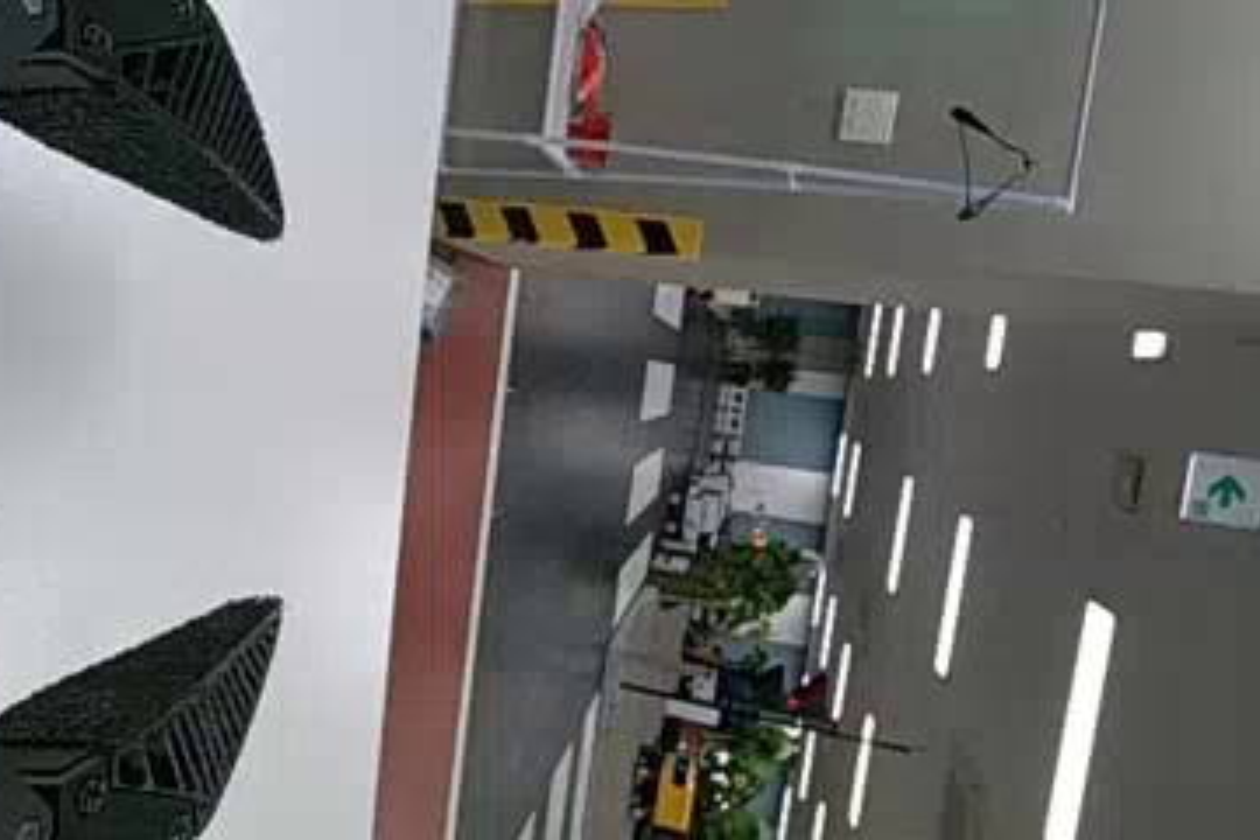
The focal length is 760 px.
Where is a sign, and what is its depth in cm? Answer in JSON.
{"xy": [1230, 481], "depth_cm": 243.5}
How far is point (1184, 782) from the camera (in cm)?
270.1
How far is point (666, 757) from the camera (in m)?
9.027
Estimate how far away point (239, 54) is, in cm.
27.8
